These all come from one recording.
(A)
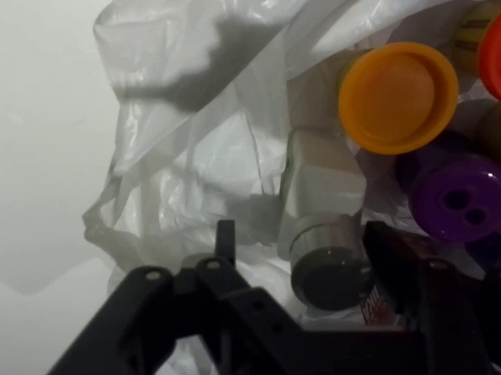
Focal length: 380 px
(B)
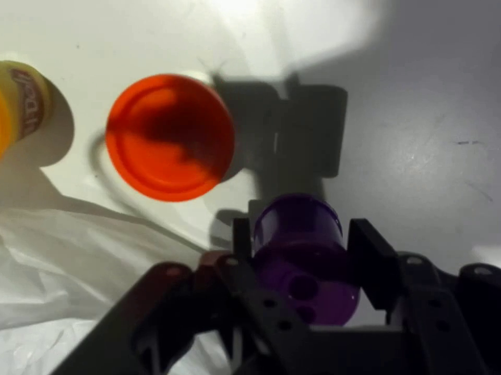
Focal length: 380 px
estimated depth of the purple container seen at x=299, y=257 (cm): 14.8
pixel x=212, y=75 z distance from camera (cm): 19.2
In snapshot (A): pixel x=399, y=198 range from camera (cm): 24.5
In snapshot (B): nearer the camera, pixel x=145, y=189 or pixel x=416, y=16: pixel x=145, y=189
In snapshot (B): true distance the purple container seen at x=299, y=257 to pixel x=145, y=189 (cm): 6.8
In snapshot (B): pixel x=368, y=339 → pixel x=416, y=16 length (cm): 15.0
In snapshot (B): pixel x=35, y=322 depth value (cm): 15.7
